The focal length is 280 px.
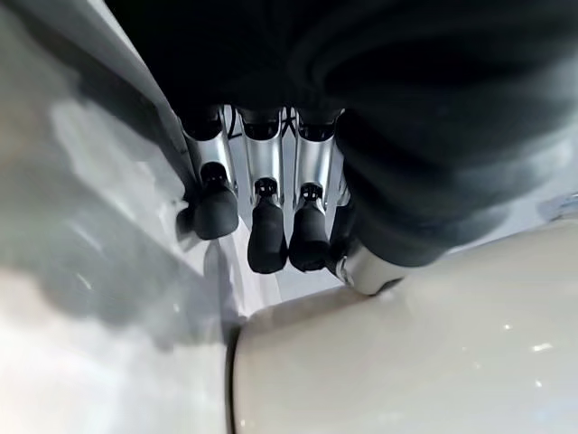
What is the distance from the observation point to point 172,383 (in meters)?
0.083

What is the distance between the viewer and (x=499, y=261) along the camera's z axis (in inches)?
4.95

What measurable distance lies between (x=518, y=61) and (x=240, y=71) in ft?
0.179

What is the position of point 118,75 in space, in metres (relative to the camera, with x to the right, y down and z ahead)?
(-0.051, -0.047, 0.082)

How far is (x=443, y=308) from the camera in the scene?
0.122 meters

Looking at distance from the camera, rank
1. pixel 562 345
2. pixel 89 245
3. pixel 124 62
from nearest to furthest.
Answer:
pixel 89 245 < pixel 124 62 < pixel 562 345

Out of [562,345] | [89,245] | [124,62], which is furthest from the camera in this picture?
[562,345]

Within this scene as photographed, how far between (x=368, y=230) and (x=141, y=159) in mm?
74

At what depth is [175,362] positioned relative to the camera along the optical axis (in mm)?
87

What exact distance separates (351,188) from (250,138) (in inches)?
2.86

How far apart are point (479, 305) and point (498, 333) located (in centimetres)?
1.2

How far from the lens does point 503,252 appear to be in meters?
0.128

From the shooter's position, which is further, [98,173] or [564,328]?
[564,328]

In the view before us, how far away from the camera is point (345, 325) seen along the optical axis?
12.6cm

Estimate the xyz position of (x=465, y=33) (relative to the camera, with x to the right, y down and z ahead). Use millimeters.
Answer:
(24, -28, 39)

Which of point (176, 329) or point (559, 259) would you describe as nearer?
point (176, 329)

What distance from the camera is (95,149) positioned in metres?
0.068

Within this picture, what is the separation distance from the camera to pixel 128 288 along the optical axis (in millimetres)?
71

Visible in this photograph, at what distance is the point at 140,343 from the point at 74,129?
5.3cm

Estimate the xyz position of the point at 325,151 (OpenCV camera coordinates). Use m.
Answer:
(0.014, -0.039, 0.130)

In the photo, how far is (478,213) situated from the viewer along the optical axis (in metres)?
0.066

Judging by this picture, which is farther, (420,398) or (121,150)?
(420,398)
